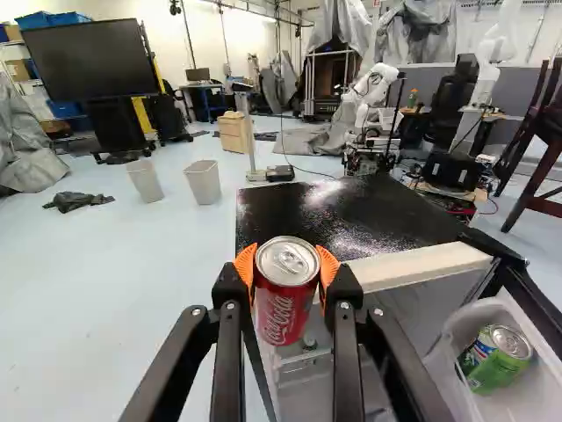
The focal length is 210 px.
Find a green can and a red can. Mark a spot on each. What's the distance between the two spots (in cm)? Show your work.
Green can: pixel (500, 353), depth: about 28.0 cm
Red can: pixel (287, 261), depth: about 17.8 cm
Gap across the image: about 32.9 cm
Depth gap = 28.0 - 17.8 = 10.2 cm
Straight-line distance = sqrt(gap across the image^2 + depth gap^2) = sqrt(32.9^2 + 10.2^2) = 34.4 cm
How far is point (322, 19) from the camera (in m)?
3.93
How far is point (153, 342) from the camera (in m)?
1.03
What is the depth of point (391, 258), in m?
0.36
